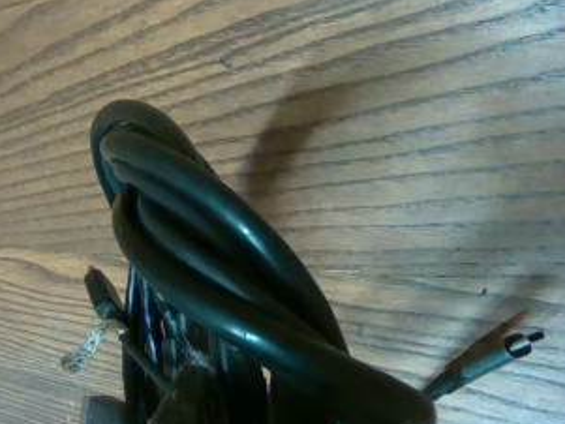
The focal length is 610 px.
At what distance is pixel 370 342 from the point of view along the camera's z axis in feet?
0.75

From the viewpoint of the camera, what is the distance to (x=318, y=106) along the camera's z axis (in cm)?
21.3

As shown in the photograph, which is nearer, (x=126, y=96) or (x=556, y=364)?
(x=556, y=364)

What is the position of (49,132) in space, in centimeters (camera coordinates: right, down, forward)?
(-11.1, -3.8, 28.5)

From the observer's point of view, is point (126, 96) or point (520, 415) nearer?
point (520, 415)

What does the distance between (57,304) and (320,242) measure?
160mm

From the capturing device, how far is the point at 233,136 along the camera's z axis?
0.23 m

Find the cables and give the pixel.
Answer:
(228, 284)

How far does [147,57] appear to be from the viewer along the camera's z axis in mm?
245

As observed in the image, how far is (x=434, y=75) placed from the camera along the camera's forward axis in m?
0.19

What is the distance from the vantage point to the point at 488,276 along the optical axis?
20.0 centimetres

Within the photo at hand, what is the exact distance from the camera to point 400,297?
0.22 metres

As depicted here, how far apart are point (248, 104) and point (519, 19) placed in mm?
97

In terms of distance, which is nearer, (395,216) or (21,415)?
(395,216)

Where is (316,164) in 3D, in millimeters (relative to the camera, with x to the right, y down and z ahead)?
(12, -17, 220)

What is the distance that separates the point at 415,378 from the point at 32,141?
0.21m

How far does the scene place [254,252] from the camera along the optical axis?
0.09m

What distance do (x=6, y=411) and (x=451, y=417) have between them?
26.8 cm
